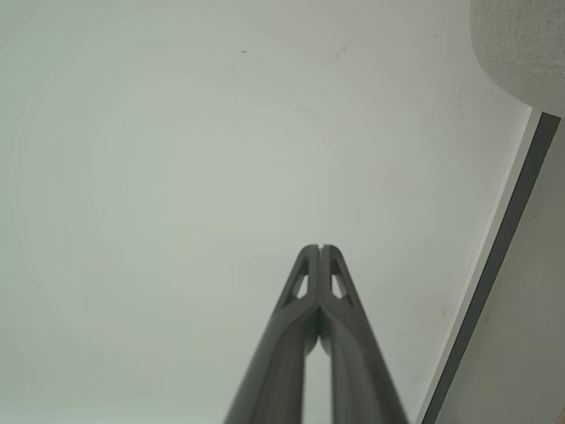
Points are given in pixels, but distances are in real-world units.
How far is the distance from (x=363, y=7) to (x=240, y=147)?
0.310 metres

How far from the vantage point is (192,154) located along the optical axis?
643 mm

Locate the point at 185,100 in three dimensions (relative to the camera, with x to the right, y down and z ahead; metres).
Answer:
(-0.168, -0.193, 0.604)

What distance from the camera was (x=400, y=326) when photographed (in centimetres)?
79.5

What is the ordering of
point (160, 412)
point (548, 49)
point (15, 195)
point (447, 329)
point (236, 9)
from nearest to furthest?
1. point (548, 49)
2. point (236, 9)
3. point (15, 195)
4. point (447, 329)
5. point (160, 412)

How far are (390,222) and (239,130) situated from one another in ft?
1.164

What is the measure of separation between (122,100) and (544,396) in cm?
94.6

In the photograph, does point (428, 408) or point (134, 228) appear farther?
point (428, 408)

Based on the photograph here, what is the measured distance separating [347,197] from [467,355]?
1.892 feet

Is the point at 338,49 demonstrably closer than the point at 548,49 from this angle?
No

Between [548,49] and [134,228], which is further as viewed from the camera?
[134,228]

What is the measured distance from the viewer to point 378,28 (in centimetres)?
54.0

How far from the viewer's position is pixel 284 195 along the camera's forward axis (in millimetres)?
668

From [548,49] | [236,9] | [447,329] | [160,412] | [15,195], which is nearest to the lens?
[548,49]

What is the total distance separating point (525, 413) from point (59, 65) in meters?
1.082

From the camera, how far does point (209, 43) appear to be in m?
0.566

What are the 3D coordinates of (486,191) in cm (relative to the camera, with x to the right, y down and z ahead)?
(42.3, -4.5, 64.3)

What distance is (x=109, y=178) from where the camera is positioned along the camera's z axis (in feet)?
2.187

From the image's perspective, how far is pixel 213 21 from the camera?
1.812 ft

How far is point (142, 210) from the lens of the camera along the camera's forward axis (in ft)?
2.270

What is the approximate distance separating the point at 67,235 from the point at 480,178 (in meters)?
0.852

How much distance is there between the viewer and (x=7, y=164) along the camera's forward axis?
2.155 feet

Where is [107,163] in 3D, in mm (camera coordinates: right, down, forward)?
(-326, -90, 655)
